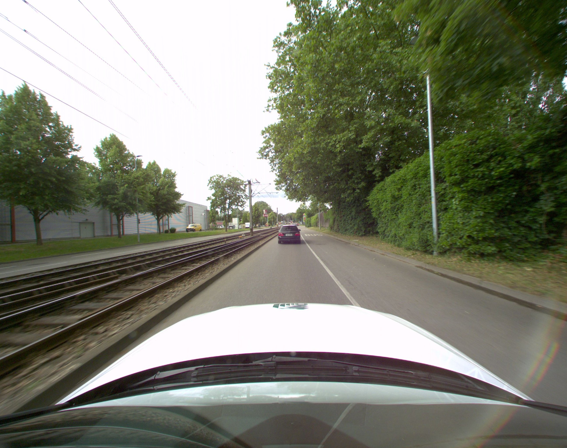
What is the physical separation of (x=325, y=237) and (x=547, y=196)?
18.5 meters

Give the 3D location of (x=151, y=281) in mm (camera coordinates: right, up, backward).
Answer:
(-3897, -1653, -6066)

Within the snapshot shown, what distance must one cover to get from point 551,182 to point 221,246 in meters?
15.5

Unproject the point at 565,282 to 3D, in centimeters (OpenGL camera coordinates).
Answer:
(554, -116, -423)

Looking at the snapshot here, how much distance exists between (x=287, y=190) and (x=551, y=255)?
17.3 m

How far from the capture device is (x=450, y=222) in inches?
284

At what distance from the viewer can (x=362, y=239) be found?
16853 millimetres

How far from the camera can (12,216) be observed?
2198 cm

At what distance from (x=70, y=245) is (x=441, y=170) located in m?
30.0

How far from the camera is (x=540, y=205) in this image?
588 cm

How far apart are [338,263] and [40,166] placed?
26216 mm

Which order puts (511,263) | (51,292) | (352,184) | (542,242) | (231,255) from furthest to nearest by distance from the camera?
1. (352,184)
2. (231,255)
3. (542,242)
4. (511,263)
5. (51,292)

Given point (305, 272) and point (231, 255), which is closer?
point (305, 272)

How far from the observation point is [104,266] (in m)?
9.24

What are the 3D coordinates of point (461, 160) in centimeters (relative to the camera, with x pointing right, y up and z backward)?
(561, 200, -684)

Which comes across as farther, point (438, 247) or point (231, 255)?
point (231, 255)

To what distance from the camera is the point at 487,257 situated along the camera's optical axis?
6379mm

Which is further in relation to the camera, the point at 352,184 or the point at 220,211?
the point at 220,211

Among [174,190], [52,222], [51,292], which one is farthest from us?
[174,190]

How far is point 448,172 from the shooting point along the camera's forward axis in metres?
7.20

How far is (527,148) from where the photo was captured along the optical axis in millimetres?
5878

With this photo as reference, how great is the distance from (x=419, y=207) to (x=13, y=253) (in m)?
27.0

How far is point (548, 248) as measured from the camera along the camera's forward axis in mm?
6082
